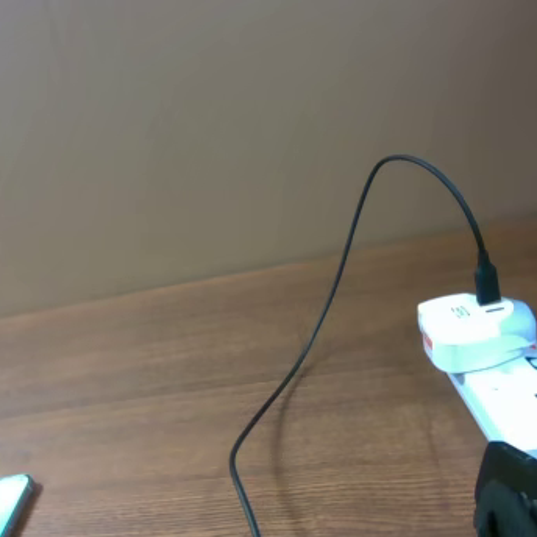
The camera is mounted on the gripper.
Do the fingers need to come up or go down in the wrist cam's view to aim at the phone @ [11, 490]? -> down
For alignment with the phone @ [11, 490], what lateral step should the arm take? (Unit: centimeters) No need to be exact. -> 16 to the left
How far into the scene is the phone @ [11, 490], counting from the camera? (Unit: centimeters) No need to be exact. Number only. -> 37
